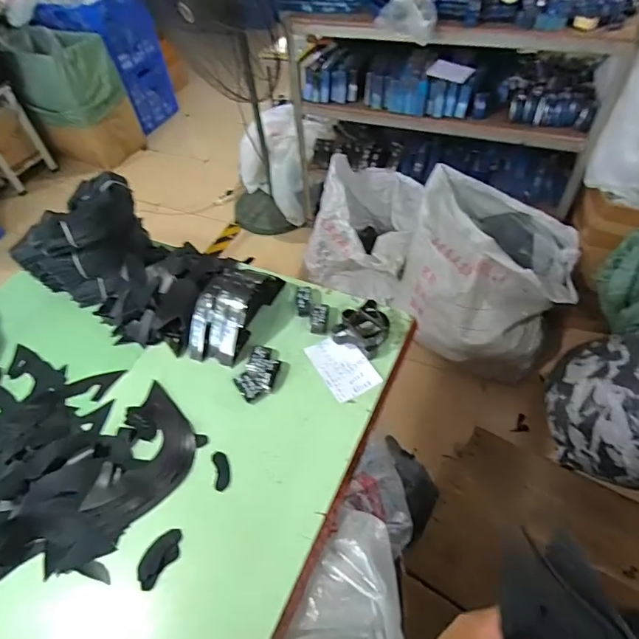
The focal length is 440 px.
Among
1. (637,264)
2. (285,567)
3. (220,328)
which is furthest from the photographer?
(637,264)

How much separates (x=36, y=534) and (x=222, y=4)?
5.747 ft

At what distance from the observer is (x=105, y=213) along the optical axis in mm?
969

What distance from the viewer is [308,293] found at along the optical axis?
100.9 centimetres

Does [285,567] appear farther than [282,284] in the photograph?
No

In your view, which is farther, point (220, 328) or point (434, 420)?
point (434, 420)

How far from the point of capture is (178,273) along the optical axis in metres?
1.01

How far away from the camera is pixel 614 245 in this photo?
1.39 m

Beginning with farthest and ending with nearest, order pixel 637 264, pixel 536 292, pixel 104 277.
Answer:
pixel 536 292 → pixel 637 264 → pixel 104 277

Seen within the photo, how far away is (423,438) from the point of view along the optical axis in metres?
1.62

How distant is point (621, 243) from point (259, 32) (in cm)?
147.5

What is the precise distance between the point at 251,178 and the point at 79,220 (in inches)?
61.42

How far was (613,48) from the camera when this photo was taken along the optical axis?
1145 mm

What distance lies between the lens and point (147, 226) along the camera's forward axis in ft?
7.98

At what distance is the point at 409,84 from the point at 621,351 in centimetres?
107.6

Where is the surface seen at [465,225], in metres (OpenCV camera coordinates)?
(0.522, -0.335, 1.554)

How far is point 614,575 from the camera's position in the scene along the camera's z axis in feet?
3.81

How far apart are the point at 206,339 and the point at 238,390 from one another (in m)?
0.14

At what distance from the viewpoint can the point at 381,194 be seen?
5.866 feet

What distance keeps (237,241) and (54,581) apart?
178.4 centimetres

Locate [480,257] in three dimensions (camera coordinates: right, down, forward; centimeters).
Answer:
(52.6, -20.1, 142.4)

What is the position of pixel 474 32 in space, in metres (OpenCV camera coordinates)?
(0.457, -0.850, 1.291)

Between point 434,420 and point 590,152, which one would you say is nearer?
point 590,152
